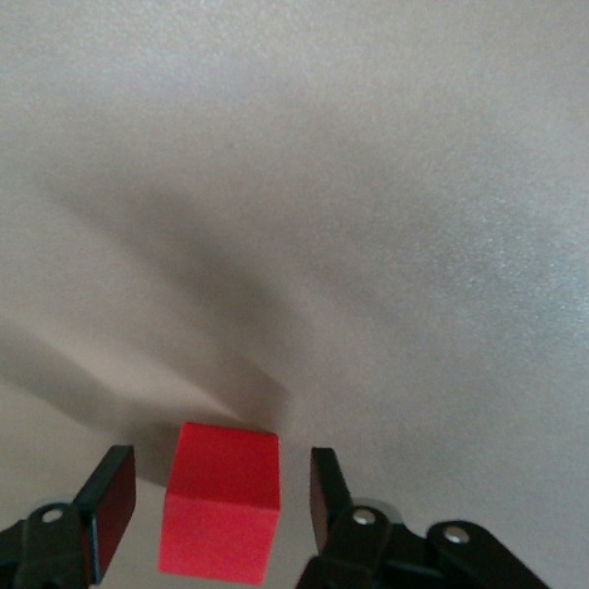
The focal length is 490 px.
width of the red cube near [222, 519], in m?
0.032 m
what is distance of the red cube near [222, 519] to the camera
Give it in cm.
13.8 cm
